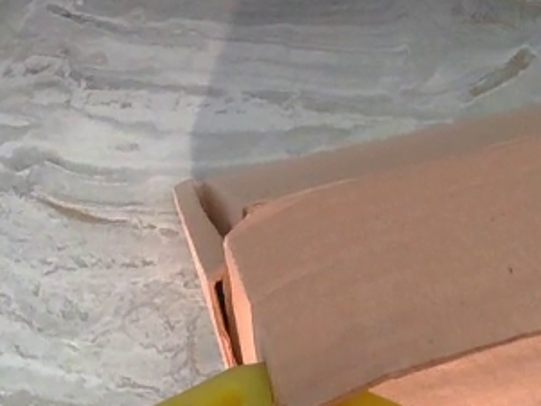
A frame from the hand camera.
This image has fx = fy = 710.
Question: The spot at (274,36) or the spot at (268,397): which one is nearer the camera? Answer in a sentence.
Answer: The spot at (268,397) is the nearer one.

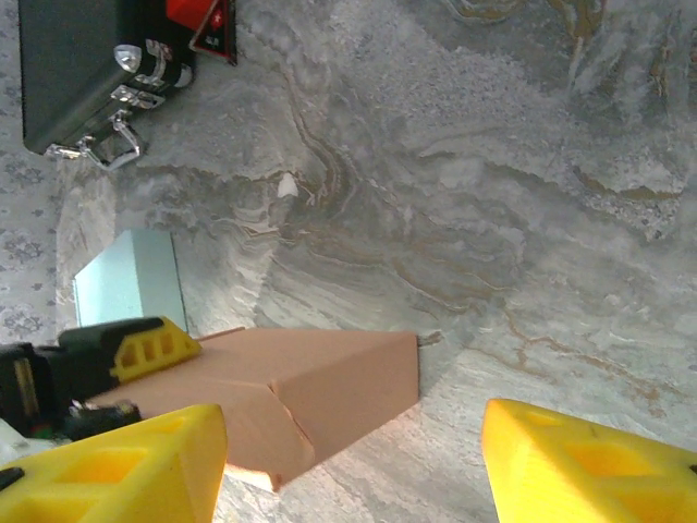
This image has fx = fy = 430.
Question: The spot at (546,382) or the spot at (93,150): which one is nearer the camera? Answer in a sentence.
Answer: The spot at (546,382) is the nearer one.

